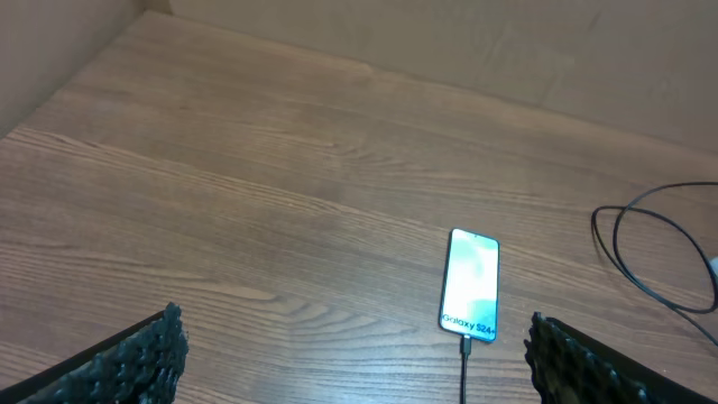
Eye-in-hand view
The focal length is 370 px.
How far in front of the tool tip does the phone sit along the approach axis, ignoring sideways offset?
31.7 cm
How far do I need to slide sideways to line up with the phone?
right: 14.9 cm
